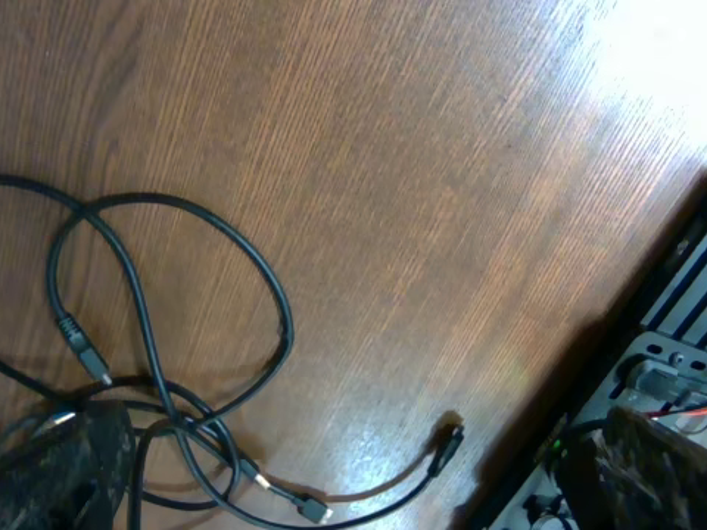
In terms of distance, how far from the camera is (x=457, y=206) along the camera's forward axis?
0.910 feet

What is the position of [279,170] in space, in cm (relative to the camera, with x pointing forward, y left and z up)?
(26.6, 4.1, 5.3)

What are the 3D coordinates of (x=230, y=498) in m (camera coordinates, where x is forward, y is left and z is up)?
(0.375, 0.096, -0.182)

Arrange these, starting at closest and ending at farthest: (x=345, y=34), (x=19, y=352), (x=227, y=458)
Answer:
1. (x=345, y=34)
2. (x=19, y=352)
3. (x=227, y=458)

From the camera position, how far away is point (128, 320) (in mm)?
306

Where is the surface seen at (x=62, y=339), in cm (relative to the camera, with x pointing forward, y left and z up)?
(31.1, 18.7, -4.8)

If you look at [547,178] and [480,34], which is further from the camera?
[547,178]

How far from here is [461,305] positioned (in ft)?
1.003

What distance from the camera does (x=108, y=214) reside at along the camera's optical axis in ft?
0.904

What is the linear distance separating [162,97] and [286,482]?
0.286 m

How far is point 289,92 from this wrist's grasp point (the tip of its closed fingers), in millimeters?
201

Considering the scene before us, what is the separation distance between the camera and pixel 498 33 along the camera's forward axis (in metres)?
0.238

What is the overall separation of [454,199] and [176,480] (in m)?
0.295

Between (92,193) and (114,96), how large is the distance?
2.23 inches

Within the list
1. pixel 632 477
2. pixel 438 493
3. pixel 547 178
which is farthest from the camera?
pixel 438 493

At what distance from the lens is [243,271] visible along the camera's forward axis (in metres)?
0.293

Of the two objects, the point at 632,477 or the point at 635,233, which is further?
the point at 635,233

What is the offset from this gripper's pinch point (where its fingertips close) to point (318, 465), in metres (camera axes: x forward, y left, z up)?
(0.269, 0.029, -0.118)

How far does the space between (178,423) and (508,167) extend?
0.900 feet

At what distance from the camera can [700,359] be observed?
0.296 metres

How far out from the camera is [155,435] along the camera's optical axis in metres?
0.342

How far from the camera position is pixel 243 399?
1.083 ft

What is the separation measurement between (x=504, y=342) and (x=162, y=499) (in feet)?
0.938

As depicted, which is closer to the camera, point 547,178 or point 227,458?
point 547,178

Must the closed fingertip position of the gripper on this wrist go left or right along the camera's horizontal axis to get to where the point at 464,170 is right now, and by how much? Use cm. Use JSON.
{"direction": "right", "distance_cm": 6.0}

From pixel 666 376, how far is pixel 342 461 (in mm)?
232

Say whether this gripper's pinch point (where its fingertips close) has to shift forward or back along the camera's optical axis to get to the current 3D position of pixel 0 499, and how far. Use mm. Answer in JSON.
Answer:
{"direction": "back", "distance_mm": 32}
